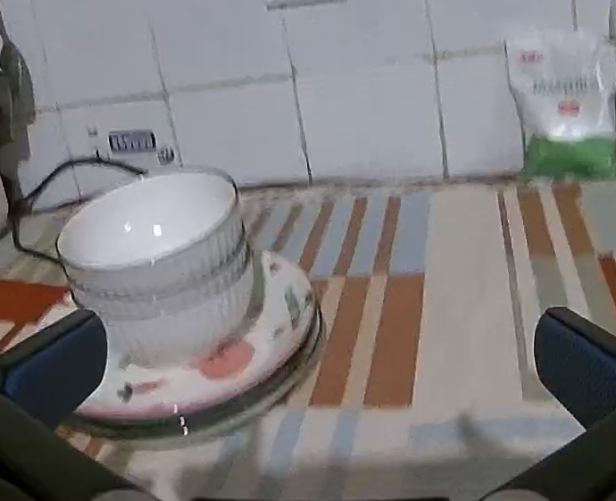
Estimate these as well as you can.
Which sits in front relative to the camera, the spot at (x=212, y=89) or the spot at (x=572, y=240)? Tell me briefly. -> Looks like the spot at (x=572, y=240).
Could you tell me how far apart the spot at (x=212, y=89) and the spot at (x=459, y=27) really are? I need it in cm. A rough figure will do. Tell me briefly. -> Looks like 28 cm.
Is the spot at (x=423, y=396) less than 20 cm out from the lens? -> No
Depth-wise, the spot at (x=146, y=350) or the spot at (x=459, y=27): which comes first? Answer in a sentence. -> The spot at (x=146, y=350) is closer.
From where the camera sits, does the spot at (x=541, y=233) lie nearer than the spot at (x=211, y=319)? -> No
